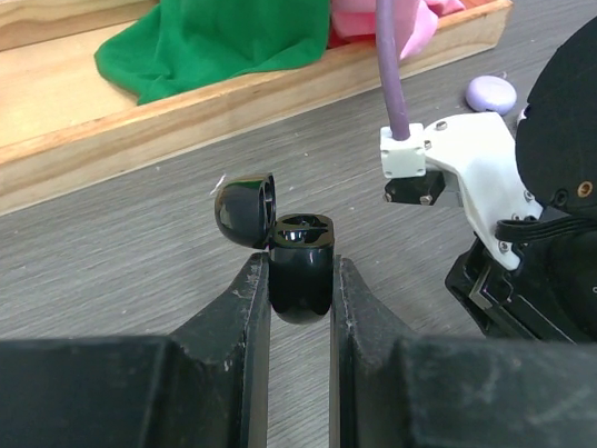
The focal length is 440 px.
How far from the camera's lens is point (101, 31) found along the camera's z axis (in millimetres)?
477

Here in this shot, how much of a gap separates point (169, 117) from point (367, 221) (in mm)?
179

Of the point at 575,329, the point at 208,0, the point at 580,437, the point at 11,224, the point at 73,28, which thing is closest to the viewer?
the point at 580,437

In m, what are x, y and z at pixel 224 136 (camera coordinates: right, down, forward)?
(-0.067, -0.080, 0.395)

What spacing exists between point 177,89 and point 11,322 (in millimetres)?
225

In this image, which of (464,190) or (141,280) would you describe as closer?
(464,190)

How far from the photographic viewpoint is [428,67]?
47.0 cm

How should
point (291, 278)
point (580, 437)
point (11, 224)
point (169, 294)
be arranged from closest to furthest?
point (580, 437) < point (291, 278) < point (169, 294) < point (11, 224)

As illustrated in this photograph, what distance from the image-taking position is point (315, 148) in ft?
1.30

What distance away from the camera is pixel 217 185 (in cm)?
36.7

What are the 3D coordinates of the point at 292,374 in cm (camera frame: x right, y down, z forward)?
(-0.4, 9.5, 27.9)

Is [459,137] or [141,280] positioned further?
[141,280]

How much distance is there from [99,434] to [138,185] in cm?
35.3

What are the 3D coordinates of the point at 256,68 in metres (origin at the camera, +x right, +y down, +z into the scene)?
(-0.036, -0.134, 0.374)

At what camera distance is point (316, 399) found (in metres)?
0.27

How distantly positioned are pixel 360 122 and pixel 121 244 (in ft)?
0.79

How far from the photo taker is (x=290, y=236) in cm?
13.3

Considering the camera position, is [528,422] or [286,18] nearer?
[528,422]

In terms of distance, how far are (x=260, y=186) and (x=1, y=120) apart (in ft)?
1.22

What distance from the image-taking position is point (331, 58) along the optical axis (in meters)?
0.39

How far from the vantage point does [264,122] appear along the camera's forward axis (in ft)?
1.34

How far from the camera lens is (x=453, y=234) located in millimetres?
347

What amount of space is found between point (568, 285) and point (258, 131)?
29.6 centimetres
